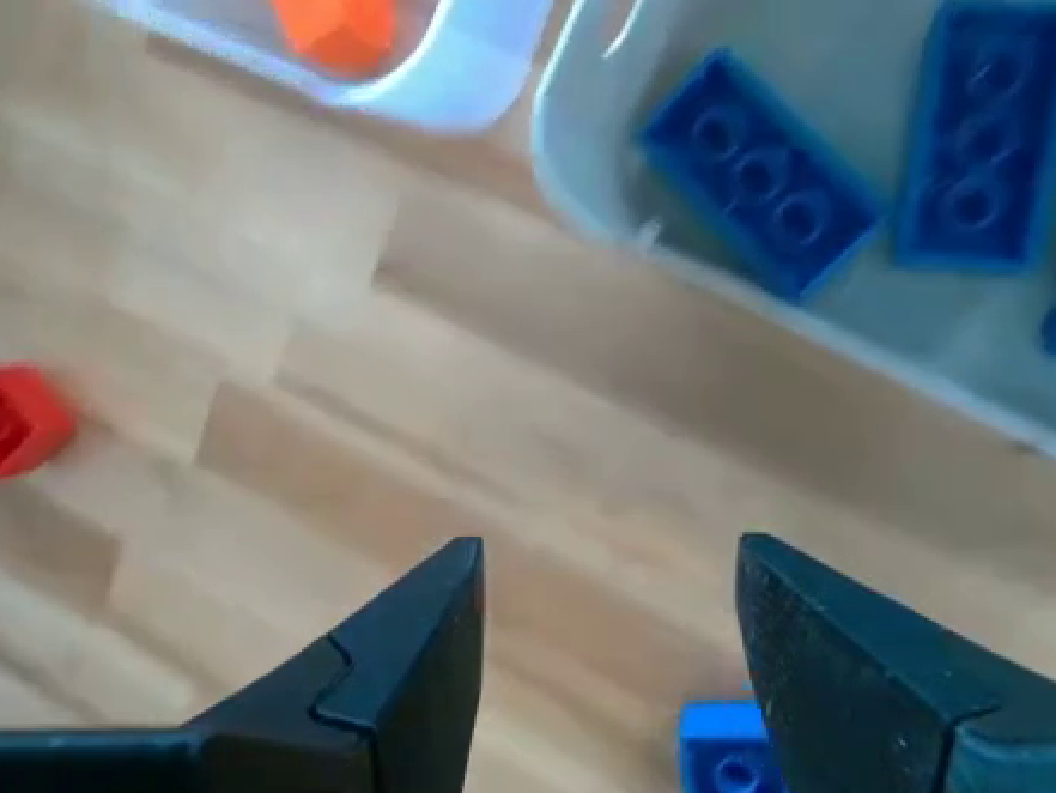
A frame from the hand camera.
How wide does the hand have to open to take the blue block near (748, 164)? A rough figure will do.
0.03 metres
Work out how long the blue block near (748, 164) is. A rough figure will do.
0.06 metres
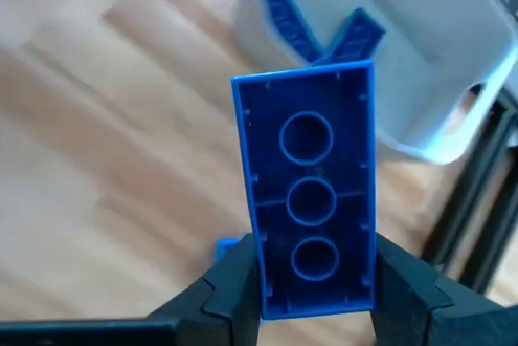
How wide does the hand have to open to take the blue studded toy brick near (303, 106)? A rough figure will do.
0.03 metres
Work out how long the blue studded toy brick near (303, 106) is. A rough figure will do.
0.06 metres
